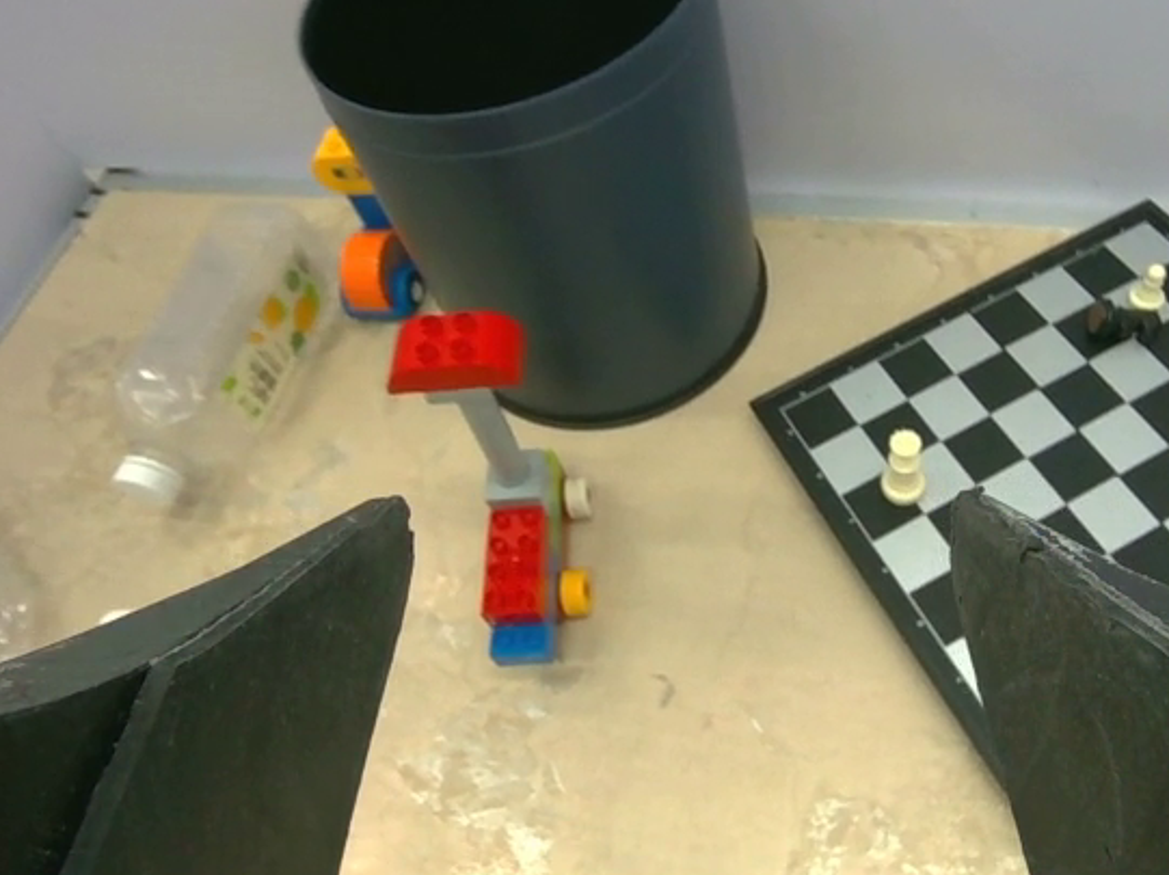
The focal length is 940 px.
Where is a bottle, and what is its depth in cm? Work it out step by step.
Position in the image: (210, 372)
Edge pixels: (136, 498), (303, 218)
Span in the image = sqrt((303 - 136)**2 + (498 - 218)**2) = 326 px
Physical span ~ 23.3 cm
Depth = focal length * physical span / span in the image = 940 * 23.3 / 326 = 67.2 cm
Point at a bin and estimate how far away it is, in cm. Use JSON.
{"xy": [515, 63], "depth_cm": 62.4}
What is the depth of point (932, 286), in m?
0.66
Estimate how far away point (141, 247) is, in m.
0.82
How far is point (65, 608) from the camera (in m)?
0.63
